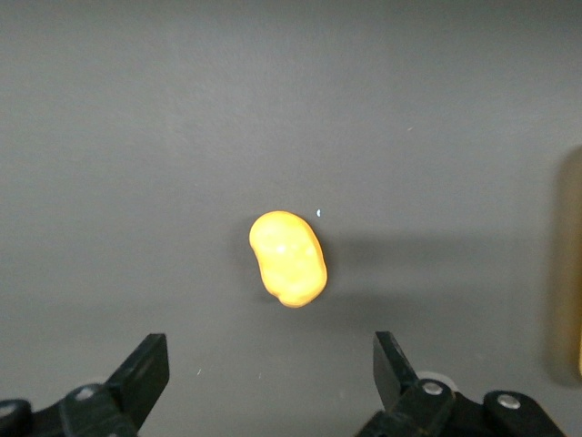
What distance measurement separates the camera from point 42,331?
0.381 m

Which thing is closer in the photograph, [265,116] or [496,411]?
[496,411]

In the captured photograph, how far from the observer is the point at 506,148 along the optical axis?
349mm

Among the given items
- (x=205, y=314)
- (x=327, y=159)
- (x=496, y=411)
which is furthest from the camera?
(x=205, y=314)

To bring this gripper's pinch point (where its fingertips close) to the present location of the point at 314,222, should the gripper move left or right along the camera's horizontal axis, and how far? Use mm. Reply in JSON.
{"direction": "right", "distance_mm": 31}

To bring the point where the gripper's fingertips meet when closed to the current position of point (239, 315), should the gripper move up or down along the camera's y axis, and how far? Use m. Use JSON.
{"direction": "down", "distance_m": 0.037}

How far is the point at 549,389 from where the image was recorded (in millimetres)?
386

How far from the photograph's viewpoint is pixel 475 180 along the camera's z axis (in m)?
0.354

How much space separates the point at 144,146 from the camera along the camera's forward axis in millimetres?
351

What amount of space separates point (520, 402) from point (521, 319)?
0.340 m

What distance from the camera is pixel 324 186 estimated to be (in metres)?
0.357

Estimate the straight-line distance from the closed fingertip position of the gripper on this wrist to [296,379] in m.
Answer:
0.249

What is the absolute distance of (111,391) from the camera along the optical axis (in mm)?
112

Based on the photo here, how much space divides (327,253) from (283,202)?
0.070m

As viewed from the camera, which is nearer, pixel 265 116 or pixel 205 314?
pixel 265 116

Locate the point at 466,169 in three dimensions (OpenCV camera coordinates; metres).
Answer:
(0.174, -0.053, 0.352)

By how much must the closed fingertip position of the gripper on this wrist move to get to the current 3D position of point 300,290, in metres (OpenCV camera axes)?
(0.017, 0.002, 0.166)

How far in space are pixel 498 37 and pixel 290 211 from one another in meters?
0.261

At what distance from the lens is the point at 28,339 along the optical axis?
0.382 meters

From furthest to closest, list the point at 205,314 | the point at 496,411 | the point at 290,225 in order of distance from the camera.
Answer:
1. the point at 205,314
2. the point at 290,225
3. the point at 496,411

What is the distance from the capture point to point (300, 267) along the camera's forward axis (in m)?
0.326

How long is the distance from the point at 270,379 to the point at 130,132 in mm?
298

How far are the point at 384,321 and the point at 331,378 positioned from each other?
0.086 m

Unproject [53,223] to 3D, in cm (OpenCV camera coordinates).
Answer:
(-25.0, 0.1, 36.3)

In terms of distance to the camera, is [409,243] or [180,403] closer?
[409,243]

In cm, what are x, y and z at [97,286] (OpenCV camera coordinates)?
(-20.9, 6.8, 37.3)

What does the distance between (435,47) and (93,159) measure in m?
0.355
